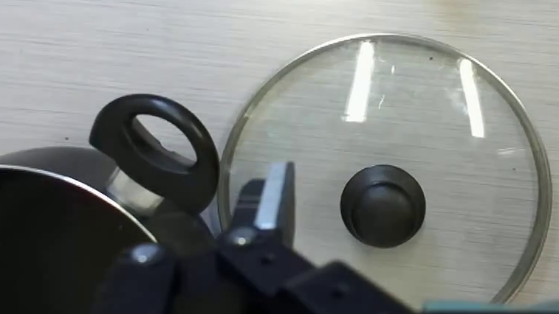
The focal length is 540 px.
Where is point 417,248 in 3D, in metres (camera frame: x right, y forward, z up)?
(0.105, 0.408, -0.070)

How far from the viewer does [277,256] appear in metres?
0.112

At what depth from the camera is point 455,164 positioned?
0.397 m

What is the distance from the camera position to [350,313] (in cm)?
8.7

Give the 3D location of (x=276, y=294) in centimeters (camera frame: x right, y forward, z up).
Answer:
(0.0, 9.8, -2.4)

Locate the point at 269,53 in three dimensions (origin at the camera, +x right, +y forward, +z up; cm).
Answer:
(-0.7, 41.0, 7.9)

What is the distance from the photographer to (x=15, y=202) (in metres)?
0.458

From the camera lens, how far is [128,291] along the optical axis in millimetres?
102

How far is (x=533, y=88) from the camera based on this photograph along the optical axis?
37.7cm

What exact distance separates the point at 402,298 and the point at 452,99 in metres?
0.158

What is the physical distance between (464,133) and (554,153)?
0.221ft

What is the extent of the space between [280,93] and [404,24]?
0.352 ft

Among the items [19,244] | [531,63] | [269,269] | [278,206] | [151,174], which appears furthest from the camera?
[19,244]

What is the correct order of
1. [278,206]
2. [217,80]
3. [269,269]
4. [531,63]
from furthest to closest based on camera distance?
[217,80] → [531,63] → [278,206] → [269,269]

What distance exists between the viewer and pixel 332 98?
0.408m

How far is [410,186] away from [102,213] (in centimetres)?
24.6

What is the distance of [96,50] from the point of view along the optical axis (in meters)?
0.435

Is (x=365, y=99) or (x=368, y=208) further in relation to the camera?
(x=365, y=99)

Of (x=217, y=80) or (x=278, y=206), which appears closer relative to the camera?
(x=278, y=206)

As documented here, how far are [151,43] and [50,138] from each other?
112 mm

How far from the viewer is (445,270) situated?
0.408m

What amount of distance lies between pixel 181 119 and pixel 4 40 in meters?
0.222

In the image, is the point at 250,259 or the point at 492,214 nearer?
the point at 250,259
